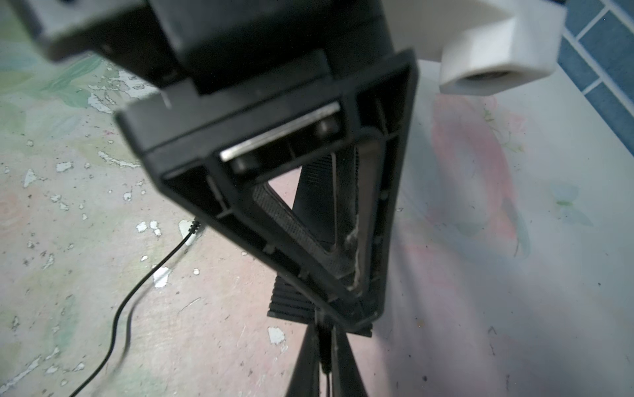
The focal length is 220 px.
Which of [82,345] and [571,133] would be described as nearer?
[82,345]

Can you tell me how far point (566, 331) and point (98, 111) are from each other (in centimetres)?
44.5

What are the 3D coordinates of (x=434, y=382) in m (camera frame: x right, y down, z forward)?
(0.078, 0.114, 0.154)

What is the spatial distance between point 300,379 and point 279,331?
0.332 ft

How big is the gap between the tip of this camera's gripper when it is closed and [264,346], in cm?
8.2

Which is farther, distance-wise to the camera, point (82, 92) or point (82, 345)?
point (82, 92)

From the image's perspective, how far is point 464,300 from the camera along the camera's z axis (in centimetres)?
17.6

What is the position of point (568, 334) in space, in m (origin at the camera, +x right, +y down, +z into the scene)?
(0.192, 0.093, 0.174)

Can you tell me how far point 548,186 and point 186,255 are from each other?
1.119 feet

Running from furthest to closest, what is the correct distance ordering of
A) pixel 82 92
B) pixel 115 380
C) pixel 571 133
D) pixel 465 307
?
pixel 571 133, pixel 82 92, pixel 465 307, pixel 115 380

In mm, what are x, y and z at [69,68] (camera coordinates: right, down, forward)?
(-261, -134, 231)

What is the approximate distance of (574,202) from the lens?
0.722ft

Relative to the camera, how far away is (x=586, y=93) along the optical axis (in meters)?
0.290

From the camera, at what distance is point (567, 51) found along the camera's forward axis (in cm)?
30.8

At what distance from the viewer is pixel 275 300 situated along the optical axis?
0.139 metres

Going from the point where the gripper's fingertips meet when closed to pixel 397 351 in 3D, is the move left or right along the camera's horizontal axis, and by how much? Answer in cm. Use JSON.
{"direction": "right", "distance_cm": 5.5}

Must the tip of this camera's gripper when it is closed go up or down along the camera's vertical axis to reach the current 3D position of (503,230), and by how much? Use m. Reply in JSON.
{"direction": "up", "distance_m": 0.031}

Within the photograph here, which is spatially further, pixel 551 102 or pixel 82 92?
pixel 551 102

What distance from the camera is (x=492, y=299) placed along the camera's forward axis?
0.587 ft

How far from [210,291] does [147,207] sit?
0.286 feet

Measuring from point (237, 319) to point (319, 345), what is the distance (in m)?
0.094

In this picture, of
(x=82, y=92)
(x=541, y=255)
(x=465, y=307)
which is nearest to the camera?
(x=465, y=307)

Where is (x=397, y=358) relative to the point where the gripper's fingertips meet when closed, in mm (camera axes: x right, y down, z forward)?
(54, 50, 64)

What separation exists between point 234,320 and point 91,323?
0.095 m

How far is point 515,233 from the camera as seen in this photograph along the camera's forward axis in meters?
0.202

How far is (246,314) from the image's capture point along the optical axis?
6.33 inches

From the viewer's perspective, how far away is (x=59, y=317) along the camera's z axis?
0.152 m
